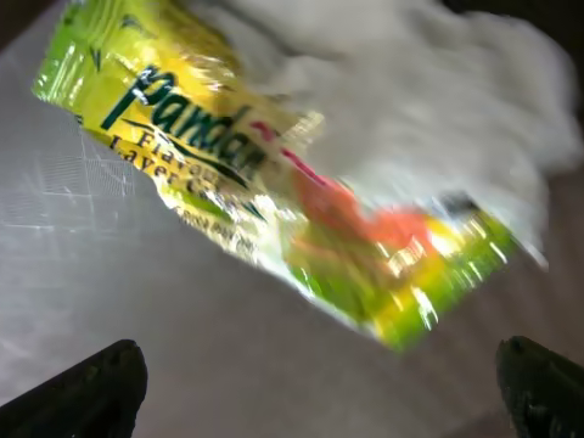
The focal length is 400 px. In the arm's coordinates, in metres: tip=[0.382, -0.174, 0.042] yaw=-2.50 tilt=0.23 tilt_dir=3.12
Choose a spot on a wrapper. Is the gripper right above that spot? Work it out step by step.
Wrapper: at (290, 183)
Going straight down, the gripper lands at: (297, 278)
Gap right in the picture ~ 0.000 m
Gap up in the picture ~ 0.026 m
Picture right, in the arm's axes = (cos(yaw), sin(yaw)) = (cos(-2.50), sin(-2.50)) = (-0.801, -0.598)
Picture up, in the arm's axes = (-sin(yaw), cos(yaw)) = (0.598, -0.801)
Move = gap right * picture right + gap up * picture up = 0.000 * (-0.801, -0.598) + 0.026 * (0.598, -0.801) = (0.016, -0.021) m
Goal = tip + move = (0.382, -0.174) + (0.016, -0.021) = (0.398, -0.195) m
Length of the move = sqrt(0.016**2 + (-0.021)**2) = 0.026 m
Lined up (within 0.02 m)? 0.026 >= 0.02, so no
